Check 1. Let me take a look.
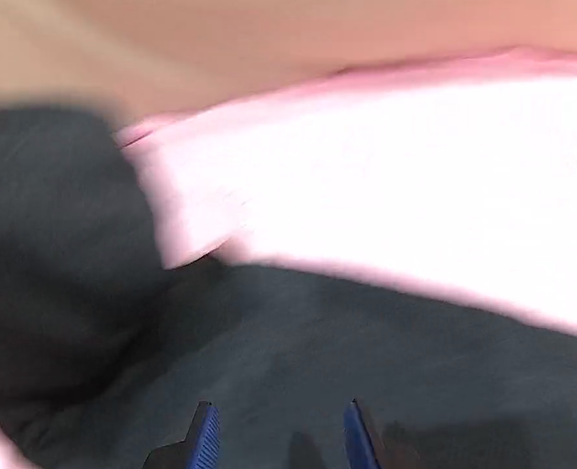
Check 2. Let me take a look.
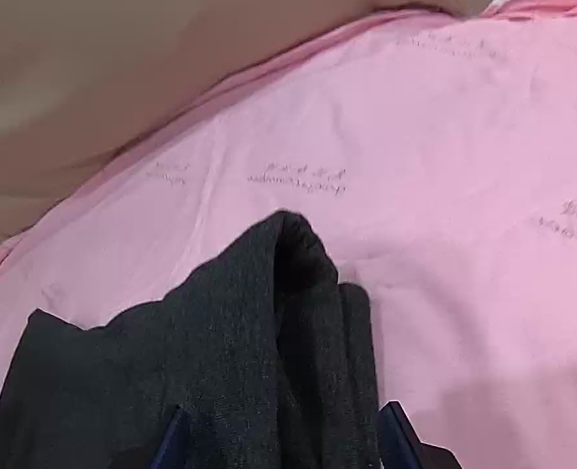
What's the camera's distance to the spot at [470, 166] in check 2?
23 cm.

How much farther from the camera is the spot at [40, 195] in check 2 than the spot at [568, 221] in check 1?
37 cm.

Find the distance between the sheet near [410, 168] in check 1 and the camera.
34 cm.

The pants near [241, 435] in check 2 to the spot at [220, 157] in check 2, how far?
33 cm.

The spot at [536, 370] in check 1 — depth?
16 cm.

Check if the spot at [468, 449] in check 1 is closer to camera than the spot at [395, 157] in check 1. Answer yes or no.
Yes.

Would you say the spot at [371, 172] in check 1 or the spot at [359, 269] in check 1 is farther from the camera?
The spot at [371, 172] in check 1.

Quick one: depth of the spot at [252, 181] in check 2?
35 cm.

